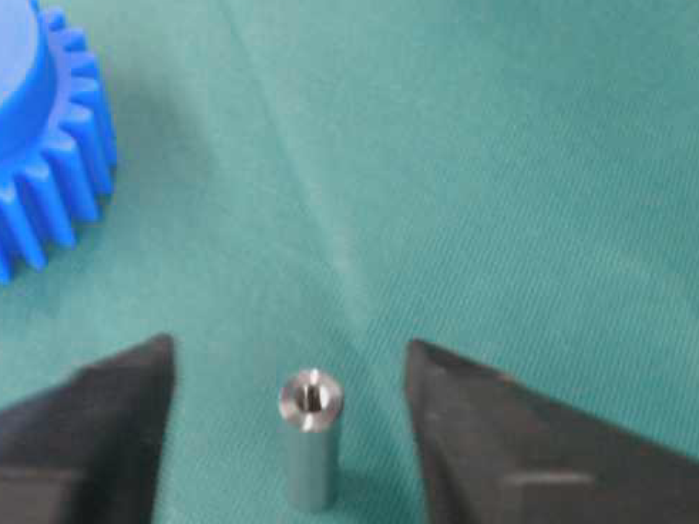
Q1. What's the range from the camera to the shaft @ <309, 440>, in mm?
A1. 172 millimetres

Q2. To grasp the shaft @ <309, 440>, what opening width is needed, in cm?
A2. 1.0 centimetres

